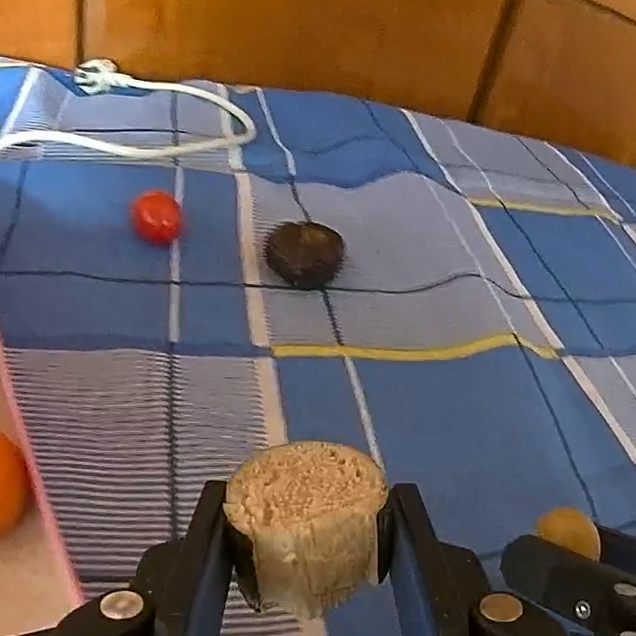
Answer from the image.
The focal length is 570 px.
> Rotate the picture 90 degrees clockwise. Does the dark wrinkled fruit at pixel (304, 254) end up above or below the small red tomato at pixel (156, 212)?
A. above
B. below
B.
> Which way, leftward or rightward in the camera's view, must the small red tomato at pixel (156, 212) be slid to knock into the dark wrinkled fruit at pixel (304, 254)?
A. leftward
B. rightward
B.
